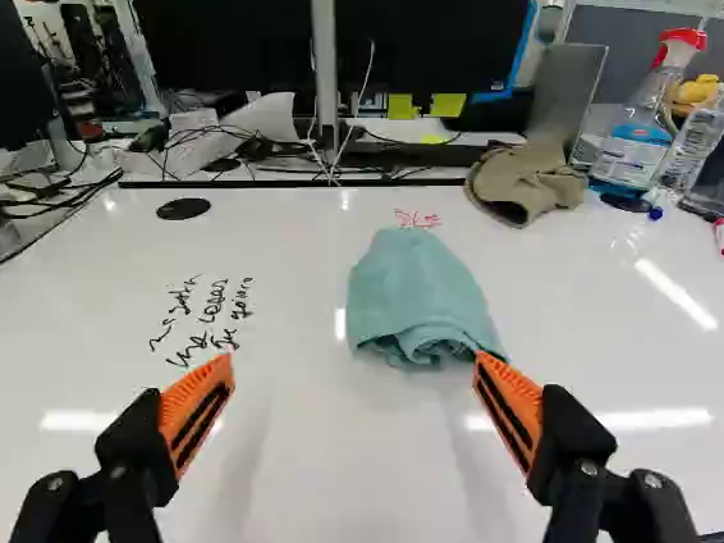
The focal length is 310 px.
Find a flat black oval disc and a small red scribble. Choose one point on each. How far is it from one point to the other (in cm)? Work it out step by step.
Flat black oval disc: at (184, 208), depth ≈ 53.3 cm
Small red scribble: at (415, 218), depth ≈ 52.4 cm
Difference across the image ≈ 40.1 cm
Depth difference = 53.3 - 52.4 = 0.9 cm
Total distance = √(difference across the image² + depth difference²) = √(40.1² + 0.9²) = 40.1 cm
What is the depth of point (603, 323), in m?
0.333
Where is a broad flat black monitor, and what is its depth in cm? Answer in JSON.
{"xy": [441, 35], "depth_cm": 60.1}
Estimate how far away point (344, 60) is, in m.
0.633
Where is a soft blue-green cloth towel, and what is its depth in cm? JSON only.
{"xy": [420, 297], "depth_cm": 27.4}
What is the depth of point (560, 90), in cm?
69.0
